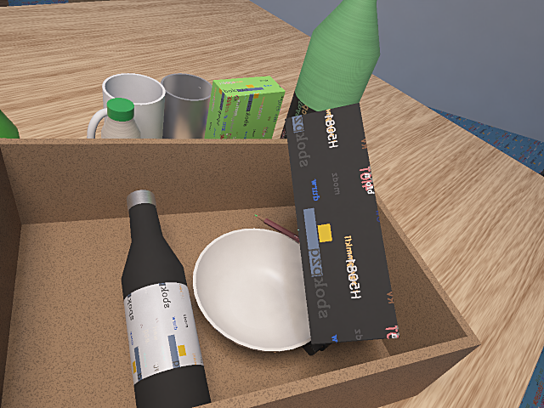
Input: Checking: how far is the bottle located at (160,316) from my camera right now, in millimetres? Just the number.
Output: 346
Input: What's the range from the camera to the box located at (339,229), in millimetres? Just the number.
Output: 353
Input: Where along the depth axis is the bowl located at (254,290), counting from the camera, in millimetres? Just the number.
Output: 473
